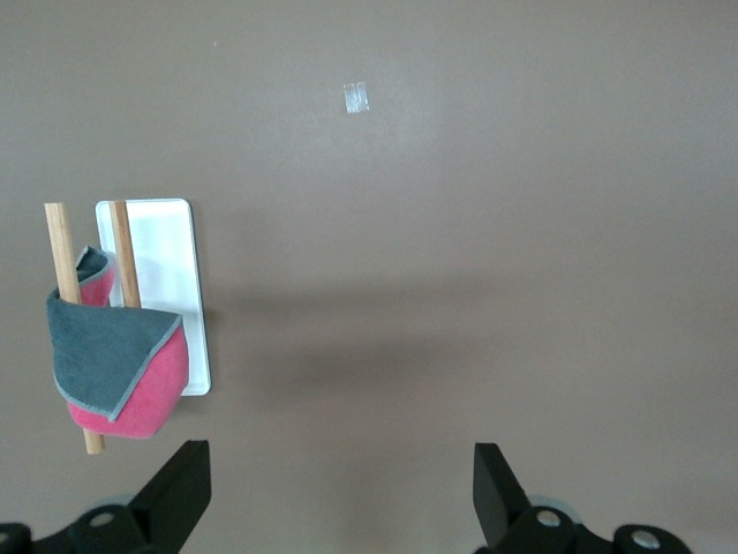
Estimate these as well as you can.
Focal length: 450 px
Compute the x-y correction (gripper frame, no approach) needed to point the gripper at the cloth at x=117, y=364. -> left 23 cm and down 4 cm
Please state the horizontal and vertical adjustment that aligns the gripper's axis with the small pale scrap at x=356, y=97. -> left 1 cm and up 24 cm
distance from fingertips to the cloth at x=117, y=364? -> 35 cm
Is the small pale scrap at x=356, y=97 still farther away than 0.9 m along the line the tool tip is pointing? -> no
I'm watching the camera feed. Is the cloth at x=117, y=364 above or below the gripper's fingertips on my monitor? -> above
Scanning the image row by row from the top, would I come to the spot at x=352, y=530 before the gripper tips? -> no
